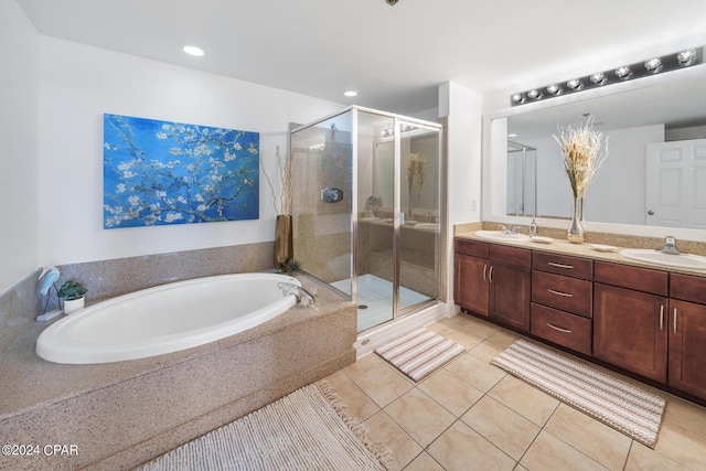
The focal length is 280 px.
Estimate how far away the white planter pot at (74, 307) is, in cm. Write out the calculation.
Edge pixels: (63, 308), (85, 304)
Real size ≈ 14.7 cm
Apparent size = √((85 − 63)² + (308 − 304)²) = 22 px
Depth = focal length × real size ÷ apparent size = 280 × 14.7 ÷ 22 = 187.1 cm
